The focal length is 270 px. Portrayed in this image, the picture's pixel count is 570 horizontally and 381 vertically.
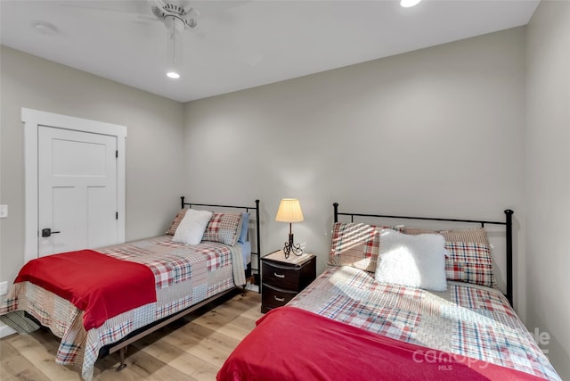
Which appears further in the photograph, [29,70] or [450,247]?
[29,70]

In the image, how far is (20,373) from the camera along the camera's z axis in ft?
6.38

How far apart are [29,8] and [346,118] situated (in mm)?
2718

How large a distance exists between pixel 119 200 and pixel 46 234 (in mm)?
783

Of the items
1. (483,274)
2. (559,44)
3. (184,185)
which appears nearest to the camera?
(559,44)

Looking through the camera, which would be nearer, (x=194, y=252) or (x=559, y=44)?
(x=559, y=44)

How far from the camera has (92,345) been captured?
5.80 ft

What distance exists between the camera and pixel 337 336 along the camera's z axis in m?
1.27

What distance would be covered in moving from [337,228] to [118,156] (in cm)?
278

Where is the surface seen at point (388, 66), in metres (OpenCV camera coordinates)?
(1.02, -1.22, 2.62)

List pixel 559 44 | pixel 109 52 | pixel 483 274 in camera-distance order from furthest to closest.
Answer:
1. pixel 109 52
2. pixel 483 274
3. pixel 559 44

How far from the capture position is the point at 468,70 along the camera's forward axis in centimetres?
229

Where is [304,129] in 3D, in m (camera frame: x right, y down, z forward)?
(0.22, -0.71, 3.10)

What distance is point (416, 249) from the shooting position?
2033mm

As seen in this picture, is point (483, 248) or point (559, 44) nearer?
point (559, 44)

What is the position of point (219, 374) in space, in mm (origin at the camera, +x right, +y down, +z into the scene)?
(-299, 837, 1211)

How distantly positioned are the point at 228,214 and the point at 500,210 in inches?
108

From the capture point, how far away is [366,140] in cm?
274

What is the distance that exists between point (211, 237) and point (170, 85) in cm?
199

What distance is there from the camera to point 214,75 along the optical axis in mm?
3045

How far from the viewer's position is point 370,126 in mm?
2717

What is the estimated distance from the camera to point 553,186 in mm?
1637

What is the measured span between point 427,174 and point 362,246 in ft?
2.96
